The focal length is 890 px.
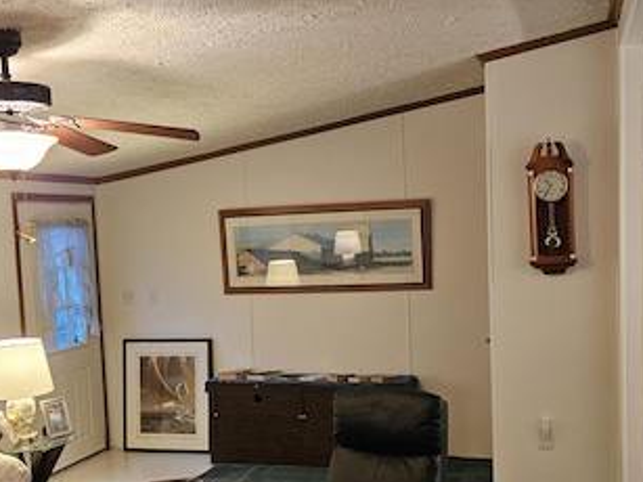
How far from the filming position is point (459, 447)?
19.9 feet

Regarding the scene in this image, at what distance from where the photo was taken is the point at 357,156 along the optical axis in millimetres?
6299

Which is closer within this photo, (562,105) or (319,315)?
(562,105)

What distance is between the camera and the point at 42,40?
10.7ft

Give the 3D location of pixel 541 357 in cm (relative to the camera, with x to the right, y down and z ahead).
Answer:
(120, 64, 484)

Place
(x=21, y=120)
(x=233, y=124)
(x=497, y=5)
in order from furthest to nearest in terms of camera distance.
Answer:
(x=233, y=124) > (x=497, y=5) > (x=21, y=120)

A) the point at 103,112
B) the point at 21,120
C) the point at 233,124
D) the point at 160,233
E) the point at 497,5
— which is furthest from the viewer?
the point at 160,233

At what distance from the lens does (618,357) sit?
15.2 ft

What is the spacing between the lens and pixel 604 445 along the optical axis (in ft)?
15.6

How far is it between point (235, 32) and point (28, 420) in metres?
2.44

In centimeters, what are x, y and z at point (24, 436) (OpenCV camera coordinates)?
(-156, 103, 463)

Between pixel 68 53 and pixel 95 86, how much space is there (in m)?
0.62

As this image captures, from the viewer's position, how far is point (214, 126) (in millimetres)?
5634

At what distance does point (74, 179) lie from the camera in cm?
670

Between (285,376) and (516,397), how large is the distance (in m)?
1.96

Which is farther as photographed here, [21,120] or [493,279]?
[493,279]

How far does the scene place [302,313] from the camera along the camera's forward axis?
6.45m

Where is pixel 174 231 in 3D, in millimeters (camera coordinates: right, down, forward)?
(-1105, -64, 6771)

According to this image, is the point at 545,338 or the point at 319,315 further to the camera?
the point at 319,315

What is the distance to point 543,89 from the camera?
480cm

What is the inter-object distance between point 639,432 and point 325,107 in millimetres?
2669

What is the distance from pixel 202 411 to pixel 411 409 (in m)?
3.24

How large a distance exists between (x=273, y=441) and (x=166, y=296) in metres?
1.47
